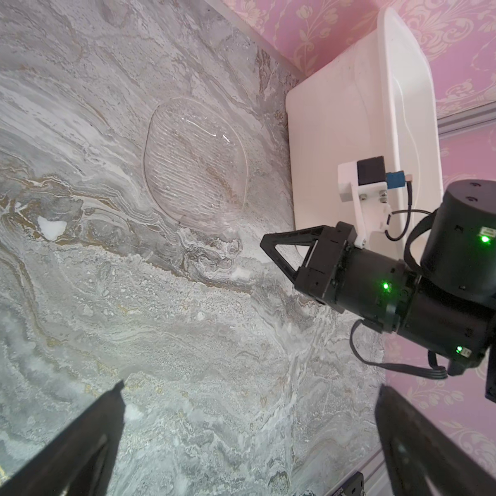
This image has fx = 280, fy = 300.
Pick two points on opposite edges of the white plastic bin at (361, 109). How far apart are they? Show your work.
Real size ≈ 26.9 cm
Opposite edges: (288, 124), (435, 110)
Apparent size = sqrt((435 - 288)^2 + (124 - 110)^2) = 148 px
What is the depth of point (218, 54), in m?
0.39
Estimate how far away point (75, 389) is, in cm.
24.6
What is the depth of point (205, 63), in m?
0.37
